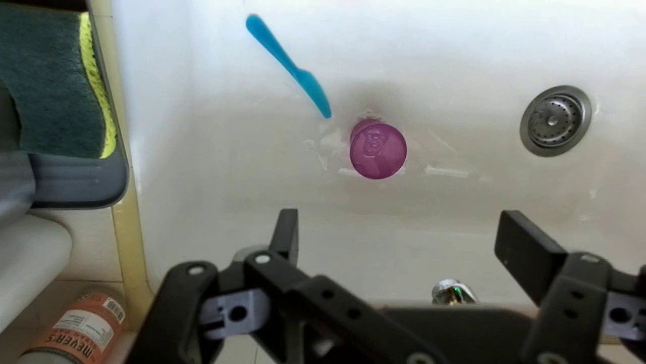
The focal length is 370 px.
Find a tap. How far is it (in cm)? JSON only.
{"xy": [452, 291], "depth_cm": 24.0}
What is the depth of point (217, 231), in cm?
57.5
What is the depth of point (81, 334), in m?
0.377
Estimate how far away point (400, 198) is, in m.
0.607
